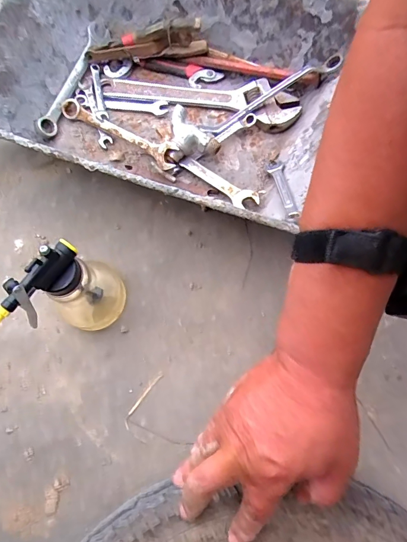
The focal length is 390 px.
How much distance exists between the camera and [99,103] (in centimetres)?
55.4

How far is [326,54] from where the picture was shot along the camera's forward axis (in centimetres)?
50.3

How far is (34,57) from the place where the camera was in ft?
1.706

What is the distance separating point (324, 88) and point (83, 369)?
46.7 centimetres

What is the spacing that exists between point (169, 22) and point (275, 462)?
516mm

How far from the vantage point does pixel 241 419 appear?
28.8 cm

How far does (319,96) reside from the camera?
50.7 cm

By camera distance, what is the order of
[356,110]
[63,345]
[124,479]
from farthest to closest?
1. [63,345]
2. [124,479]
3. [356,110]

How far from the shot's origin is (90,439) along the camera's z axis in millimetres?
431

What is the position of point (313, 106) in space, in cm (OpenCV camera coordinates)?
(14.5, -21.7, 50.9)

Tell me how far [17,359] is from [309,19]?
1.782 feet

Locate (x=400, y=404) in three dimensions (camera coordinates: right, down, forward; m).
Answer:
(0.223, 0.152, 0.444)

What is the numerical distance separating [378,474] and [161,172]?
16.98 inches

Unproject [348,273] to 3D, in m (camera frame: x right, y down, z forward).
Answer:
(0.092, 0.002, 0.246)

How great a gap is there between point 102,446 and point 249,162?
1.295 feet

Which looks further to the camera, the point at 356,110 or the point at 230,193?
the point at 230,193

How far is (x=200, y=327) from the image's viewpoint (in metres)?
0.469

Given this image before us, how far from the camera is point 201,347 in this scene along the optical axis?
46.5 cm

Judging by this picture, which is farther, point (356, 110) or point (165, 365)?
point (165, 365)

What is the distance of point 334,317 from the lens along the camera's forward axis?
25.0cm

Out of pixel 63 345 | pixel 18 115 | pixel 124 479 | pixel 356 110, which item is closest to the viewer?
pixel 356 110

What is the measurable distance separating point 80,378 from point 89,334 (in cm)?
5.1

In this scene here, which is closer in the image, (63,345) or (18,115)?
(63,345)
